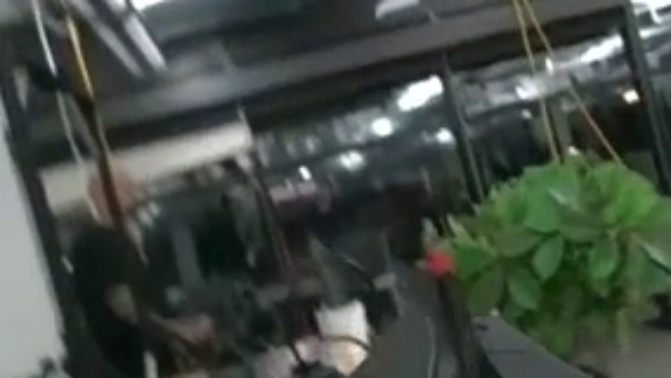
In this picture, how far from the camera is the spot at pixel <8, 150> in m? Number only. 3.65
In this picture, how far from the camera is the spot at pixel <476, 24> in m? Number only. 4.59
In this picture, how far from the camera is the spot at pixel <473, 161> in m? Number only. 4.58
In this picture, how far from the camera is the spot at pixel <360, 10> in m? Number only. 4.55
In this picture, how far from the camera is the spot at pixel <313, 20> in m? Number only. 4.54
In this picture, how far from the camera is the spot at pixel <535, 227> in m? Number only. 0.66
